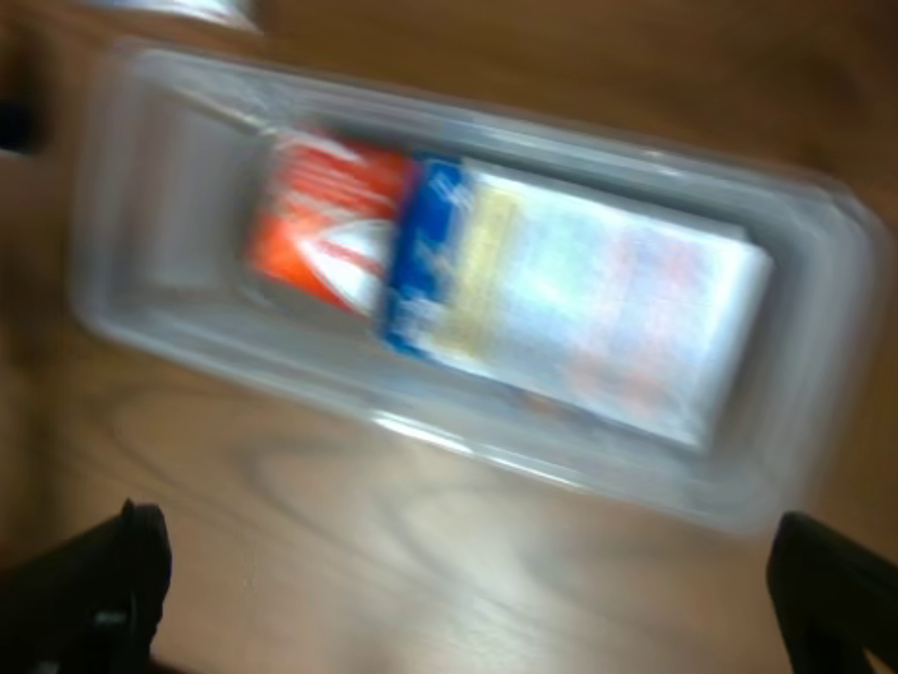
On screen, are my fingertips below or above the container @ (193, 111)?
below
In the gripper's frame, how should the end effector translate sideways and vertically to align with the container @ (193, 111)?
left by 0.167 metres / up by 0.043 metres
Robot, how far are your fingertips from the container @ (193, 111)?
0.357 metres
